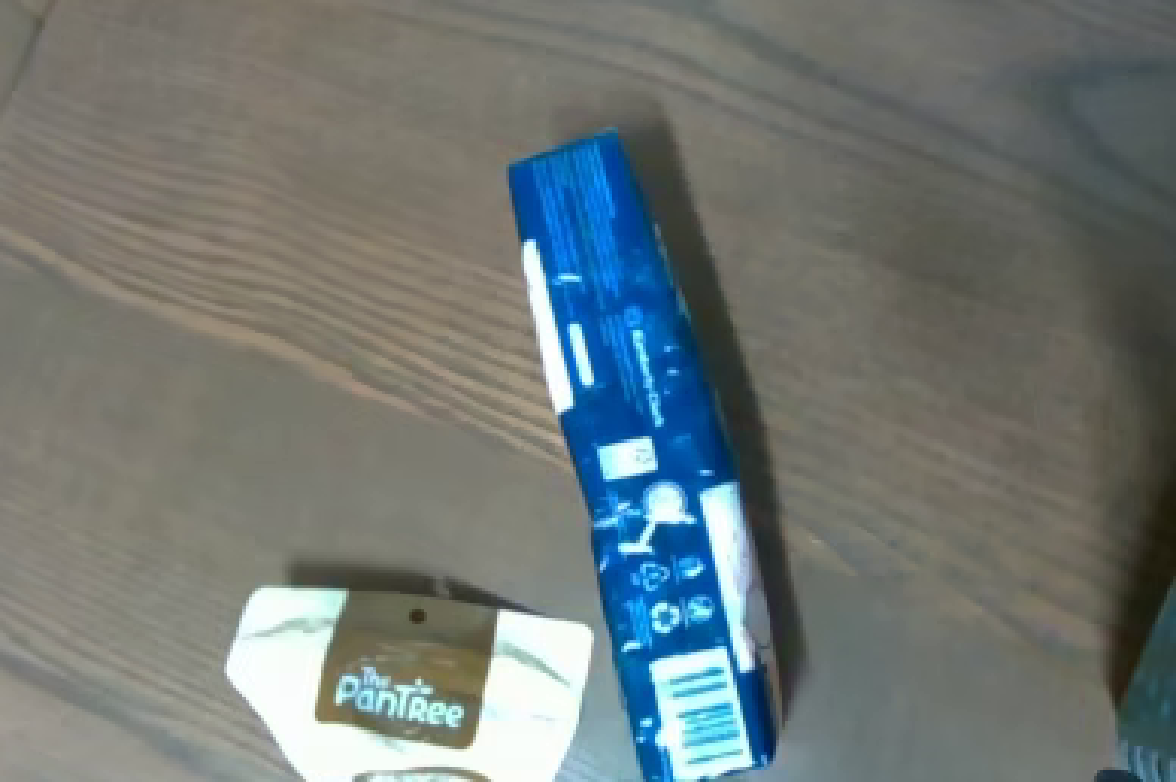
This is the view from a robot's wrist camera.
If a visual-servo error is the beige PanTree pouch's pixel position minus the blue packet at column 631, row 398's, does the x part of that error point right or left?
Left.
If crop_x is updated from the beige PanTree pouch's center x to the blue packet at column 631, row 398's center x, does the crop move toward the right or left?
Right.
